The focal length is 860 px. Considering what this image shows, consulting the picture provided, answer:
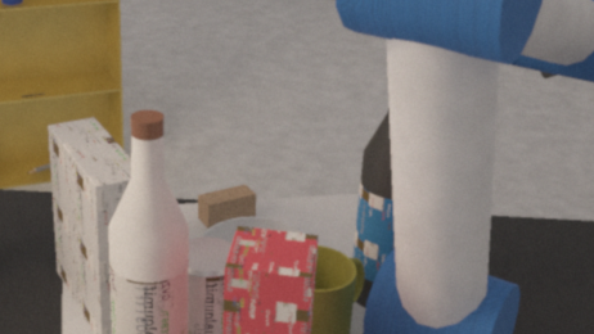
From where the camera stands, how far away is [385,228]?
38.59 inches

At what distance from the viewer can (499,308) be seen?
815 mm

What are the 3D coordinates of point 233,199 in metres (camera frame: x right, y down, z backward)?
(-0.087, 0.045, -1.169)

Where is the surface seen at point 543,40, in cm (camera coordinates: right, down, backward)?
(21.8, -11.4, -79.3)

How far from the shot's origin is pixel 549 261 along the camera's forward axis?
3.800 ft

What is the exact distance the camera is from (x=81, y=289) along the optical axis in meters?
0.962

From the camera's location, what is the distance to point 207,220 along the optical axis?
1.162 metres

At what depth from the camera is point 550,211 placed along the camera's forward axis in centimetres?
267.0

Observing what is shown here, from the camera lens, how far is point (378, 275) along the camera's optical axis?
2.810ft

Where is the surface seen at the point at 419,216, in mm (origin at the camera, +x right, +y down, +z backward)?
(101, 40, -734)

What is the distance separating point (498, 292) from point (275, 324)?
8.61 inches

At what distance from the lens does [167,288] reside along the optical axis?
80.2 centimetres

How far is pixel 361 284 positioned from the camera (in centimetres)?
99.9
